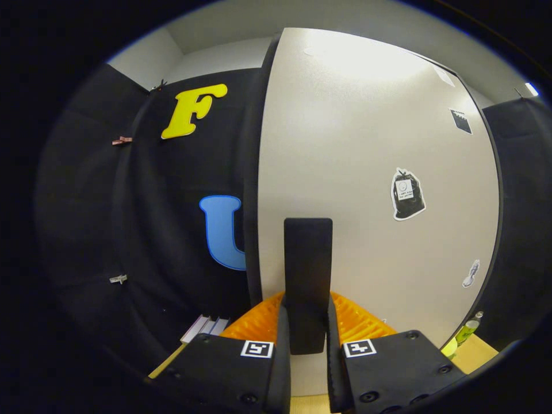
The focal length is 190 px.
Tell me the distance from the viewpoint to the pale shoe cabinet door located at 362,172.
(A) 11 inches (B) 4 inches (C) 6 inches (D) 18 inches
C
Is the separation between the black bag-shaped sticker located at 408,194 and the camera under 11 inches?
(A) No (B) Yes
B
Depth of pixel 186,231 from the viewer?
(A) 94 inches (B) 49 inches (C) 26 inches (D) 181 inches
C
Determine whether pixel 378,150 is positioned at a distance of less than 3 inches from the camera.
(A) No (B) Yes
A
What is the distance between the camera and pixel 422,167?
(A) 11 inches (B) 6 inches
B
